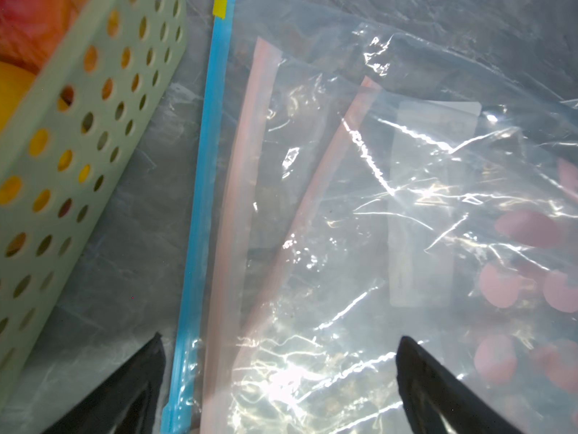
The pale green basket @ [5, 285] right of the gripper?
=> no
